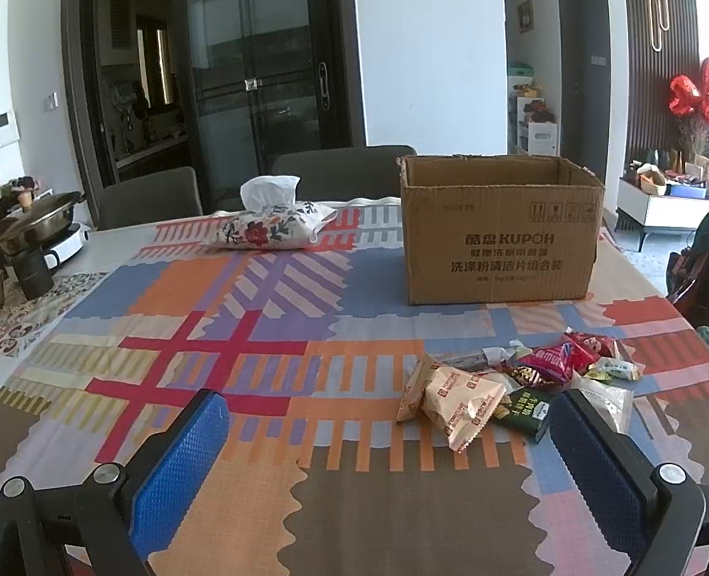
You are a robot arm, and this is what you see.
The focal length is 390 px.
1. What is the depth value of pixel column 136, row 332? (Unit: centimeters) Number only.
48.2
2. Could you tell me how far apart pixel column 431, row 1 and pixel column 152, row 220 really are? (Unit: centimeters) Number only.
129.8
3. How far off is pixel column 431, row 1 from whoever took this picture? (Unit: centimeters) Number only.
120.9
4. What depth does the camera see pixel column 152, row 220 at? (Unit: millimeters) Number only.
1029
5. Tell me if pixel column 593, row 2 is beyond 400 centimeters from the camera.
No
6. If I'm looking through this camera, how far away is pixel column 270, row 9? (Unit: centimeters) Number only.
136.1
